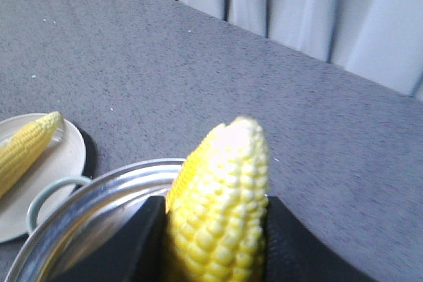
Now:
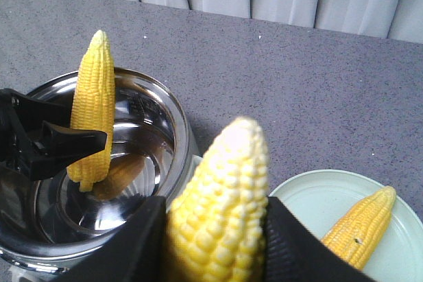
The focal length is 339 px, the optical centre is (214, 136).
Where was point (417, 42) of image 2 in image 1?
out of view
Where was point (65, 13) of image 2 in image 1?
[177, 33]
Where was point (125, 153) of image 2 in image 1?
hidden
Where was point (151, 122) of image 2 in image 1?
hidden
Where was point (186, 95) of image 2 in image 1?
[301, 192]
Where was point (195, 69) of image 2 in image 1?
[321, 155]
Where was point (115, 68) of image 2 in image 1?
hidden
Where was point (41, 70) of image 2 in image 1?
[134, 101]
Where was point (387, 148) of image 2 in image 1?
out of view
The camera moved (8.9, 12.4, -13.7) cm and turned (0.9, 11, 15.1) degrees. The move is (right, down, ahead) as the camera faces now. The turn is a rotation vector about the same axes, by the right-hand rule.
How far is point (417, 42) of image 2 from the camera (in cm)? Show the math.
Match in image 1: out of view, so can't triangulate
Depth ~ 59.0 cm
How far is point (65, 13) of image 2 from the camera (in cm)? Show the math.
Match in image 1: (177, 33)
Lens distortion: small
Without the rotation = (177, 33) rotated by (-0.9, -11, -15.1) degrees = (83, 56)
Parallax in y = 56 - 13 = 43 px
Pixels from centre = 56 - 136 = -80 px
Depth = (focal length * move down - pixels from centre * move ahead) / parallax = (339 * 12.4 - (-80) * (-13.7)) / 43 = (4203.6 - 1096) / 43 = 3107.6 / 43 = 72.3 cm
